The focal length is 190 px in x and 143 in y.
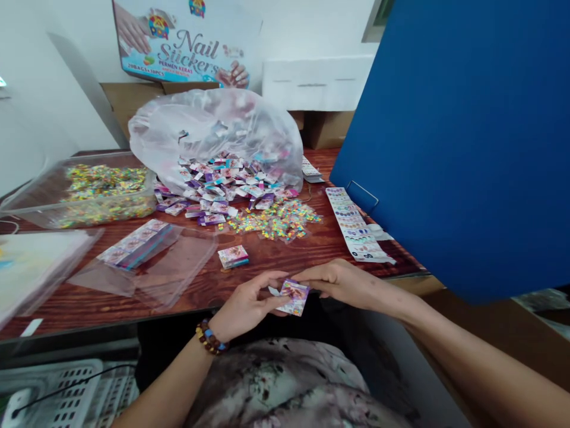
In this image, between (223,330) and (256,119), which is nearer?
(223,330)

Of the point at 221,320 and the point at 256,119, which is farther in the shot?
the point at 256,119

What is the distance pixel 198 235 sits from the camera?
0.47 m

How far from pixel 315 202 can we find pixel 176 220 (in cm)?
46.6

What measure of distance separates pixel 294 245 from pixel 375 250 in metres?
0.18

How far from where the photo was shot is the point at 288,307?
0.978 ft

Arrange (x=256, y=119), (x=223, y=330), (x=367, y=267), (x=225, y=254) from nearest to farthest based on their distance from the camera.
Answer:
(x=223, y=330)
(x=225, y=254)
(x=367, y=267)
(x=256, y=119)

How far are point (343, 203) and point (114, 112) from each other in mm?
1087

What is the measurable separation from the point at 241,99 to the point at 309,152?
1.812ft

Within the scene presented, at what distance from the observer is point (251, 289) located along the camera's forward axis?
0.901 feet

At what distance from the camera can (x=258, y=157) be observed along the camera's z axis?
64.3cm

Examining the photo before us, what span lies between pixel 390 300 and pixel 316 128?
3.596ft

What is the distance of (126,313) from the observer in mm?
304

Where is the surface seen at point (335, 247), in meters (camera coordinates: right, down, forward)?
(0.123, 0.114, 0.510)

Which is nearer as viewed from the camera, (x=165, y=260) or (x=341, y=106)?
(x=165, y=260)

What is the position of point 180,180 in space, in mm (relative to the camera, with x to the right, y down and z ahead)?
(-332, -143, 545)

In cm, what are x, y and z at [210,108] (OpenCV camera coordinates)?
(-28.6, -53.9, 67.6)

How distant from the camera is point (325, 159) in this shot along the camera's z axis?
1033mm

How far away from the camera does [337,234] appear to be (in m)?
0.55

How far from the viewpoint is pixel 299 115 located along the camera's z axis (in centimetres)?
97.6

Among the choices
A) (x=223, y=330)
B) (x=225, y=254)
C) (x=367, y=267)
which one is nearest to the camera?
(x=223, y=330)

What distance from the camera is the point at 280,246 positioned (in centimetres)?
48.5

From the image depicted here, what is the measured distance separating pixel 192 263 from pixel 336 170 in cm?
64.2
